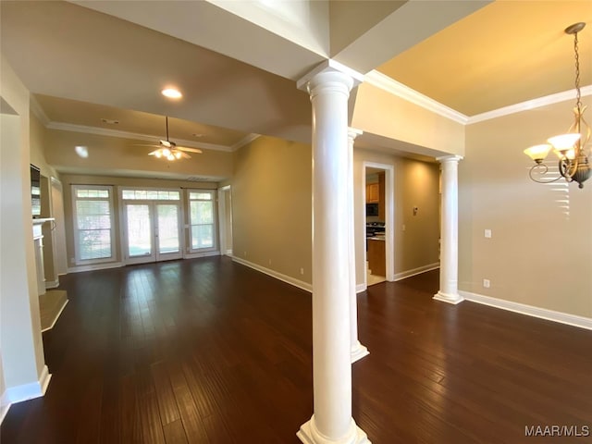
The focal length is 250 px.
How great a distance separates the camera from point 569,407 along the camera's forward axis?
1.84 metres

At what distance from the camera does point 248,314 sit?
142 inches

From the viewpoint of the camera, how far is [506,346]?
266 centimetres

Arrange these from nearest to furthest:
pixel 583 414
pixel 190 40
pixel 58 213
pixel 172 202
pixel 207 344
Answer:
pixel 190 40 → pixel 583 414 → pixel 207 344 → pixel 58 213 → pixel 172 202

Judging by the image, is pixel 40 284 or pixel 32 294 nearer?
pixel 32 294

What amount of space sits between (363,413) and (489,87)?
3541 mm

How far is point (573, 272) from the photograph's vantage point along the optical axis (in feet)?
9.95

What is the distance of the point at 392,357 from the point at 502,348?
48.5 inches

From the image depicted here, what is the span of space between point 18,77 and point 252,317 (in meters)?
3.28

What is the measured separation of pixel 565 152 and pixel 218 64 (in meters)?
2.95

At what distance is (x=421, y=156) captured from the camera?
17.9 feet

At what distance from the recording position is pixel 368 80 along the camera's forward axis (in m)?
2.41

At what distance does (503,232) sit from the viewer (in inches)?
140

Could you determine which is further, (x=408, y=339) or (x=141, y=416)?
(x=408, y=339)

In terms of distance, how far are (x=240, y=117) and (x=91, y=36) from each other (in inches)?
48.0

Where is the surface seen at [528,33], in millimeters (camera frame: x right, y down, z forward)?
(1823, -1475, 1923)

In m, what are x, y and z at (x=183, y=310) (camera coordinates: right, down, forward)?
(-1.72, 1.36, 3.76)

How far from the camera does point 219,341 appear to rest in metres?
2.86

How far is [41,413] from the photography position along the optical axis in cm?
186

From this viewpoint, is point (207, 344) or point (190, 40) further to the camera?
point (207, 344)

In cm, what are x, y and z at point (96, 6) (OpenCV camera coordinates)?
(-77, -83, 95)

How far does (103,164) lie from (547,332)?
831 centimetres

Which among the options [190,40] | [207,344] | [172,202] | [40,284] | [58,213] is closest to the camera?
[190,40]
